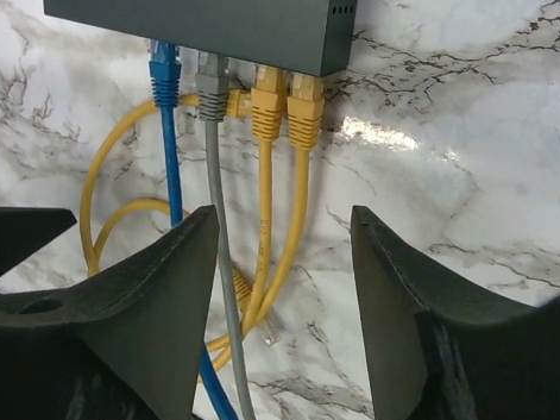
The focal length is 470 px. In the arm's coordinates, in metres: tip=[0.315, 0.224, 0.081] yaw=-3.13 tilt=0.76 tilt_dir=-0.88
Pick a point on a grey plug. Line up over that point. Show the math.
Grey plug: pixel (211, 81)
Spot straight below the gripper: (363, 160)
Error right in the picture ≈ -0.064 m
Error up in the picture ≈ 0.033 m
Picture right, in the arm's axes = (cos(yaw), sin(yaw)) = (cos(-3.13), sin(-3.13)) = (-1.000, -0.012)
Picture up, in the arm's axes = (-sin(yaw), cos(yaw)) = (0.012, -1.000)
Move = error right × picture right + error up × picture up = -0.064 × (-1.000, -0.012) + 0.033 × (0.012, -1.000) = (0.064, -0.032) m
Target = tip + move = (0.315, 0.224) + (0.064, -0.032) = (0.379, 0.192) m
Length of the move = √(0.064² + (-0.032)²) = 0.072 m
Already lined up (within 0.02 m)? 0.072 ≥ 0.02, so no
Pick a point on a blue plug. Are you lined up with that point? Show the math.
Blue plug: pixel (164, 71)
Spot straight below the gripper: (363, 160)
Error right in the picture ≈ -0.091 m
Error up in the picture ≈ 0.035 m
Picture right, in the arm's axes = (cos(yaw), sin(yaw)) = (cos(-3.13), sin(-3.13)) = (-1.000, -0.012)
Picture up, in the arm's axes = (-sin(yaw), cos(yaw)) = (0.012, -1.000)
Move = error right × picture right + error up × picture up = -0.091 × (-1.000, -0.012) + 0.035 × (0.012, -1.000) = (0.091, -0.034) m
Target = tip + move = (0.315, 0.224) + (0.091, -0.034) = (0.406, 0.190) m
Length of the move = √(0.091² + (-0.034)²) = 0.097 m
Lined up (within 0.02 m)? 0.097 ≥ 0.02, so no
